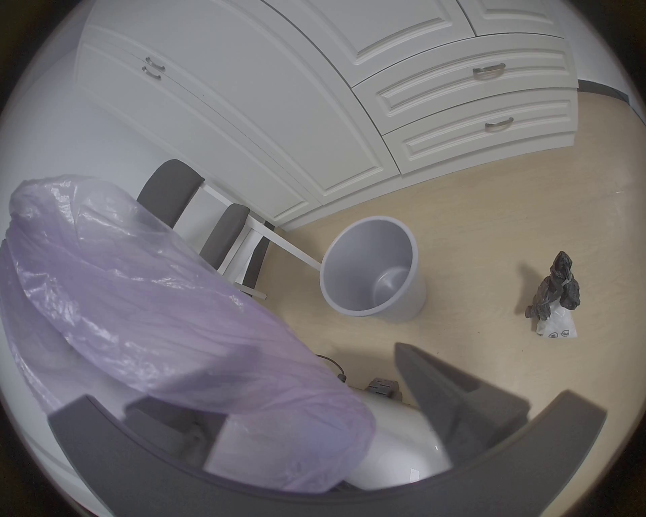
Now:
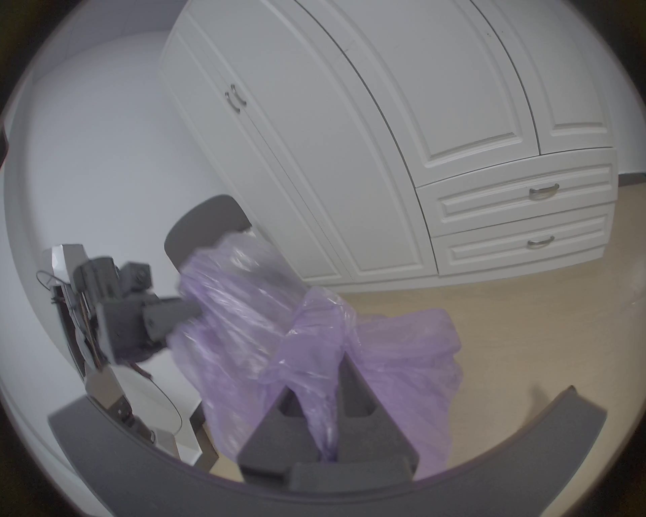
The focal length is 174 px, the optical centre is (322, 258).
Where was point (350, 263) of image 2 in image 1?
[311, 185]
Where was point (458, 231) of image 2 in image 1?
[407, 123]
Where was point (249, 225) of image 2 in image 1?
[202, 180]
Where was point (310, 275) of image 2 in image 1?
[280, 212]
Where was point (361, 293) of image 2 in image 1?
[333, 215]
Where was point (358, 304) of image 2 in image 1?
[332, 225]
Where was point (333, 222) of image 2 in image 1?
[281, 148]
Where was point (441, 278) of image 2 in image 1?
[405, 178]
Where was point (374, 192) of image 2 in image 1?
[312, 103]
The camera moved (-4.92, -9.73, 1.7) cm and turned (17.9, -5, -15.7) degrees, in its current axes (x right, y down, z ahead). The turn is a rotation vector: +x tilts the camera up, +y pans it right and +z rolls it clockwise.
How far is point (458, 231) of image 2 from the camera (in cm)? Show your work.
Match in image 1: (407, 123)
Lens distortion: too large to triangulate
Estimated depth ≈ 47.9 cm
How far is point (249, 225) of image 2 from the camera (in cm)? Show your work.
Match in image 1: (202, 180)
Lens distortion: too large to triangulate
Estimated depth ≈ 71.9 cm
